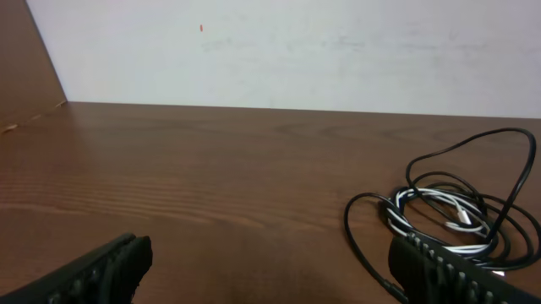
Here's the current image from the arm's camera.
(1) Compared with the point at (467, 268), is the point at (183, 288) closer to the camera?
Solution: No
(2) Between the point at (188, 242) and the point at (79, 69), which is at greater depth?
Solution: The point at (79, 69), I'd say.
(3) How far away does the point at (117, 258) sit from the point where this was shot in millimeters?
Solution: Looks like 79 millimeters.
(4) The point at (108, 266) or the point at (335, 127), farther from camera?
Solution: The more distant is the point at (335, 127).
